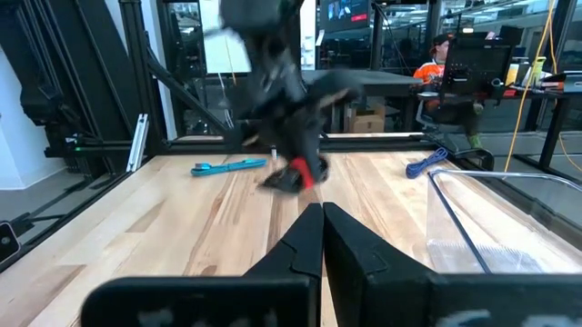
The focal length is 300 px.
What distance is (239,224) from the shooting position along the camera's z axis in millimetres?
457

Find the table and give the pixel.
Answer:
(364, 216)

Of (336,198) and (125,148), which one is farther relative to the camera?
(125,148)

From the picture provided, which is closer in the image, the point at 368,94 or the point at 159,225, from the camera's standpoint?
the point at 159,225

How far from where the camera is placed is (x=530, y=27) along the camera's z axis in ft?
10.35

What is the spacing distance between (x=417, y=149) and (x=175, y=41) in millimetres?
3435

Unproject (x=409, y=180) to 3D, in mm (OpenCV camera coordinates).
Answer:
(236, 37, 616)

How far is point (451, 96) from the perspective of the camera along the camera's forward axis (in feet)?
7.18

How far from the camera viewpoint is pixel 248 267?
36.6 cm

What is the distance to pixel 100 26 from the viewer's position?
8.688ft

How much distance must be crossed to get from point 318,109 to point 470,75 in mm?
2263

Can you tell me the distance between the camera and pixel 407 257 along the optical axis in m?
0.07

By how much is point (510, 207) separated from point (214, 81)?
128.38 inches

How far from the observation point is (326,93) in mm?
323

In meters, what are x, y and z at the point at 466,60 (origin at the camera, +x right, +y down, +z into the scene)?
(1.210, -0.736, 2.093)

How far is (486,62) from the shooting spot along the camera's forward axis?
2.11 meters

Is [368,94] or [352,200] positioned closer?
[352,200]

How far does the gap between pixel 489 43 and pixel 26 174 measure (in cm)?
374.3
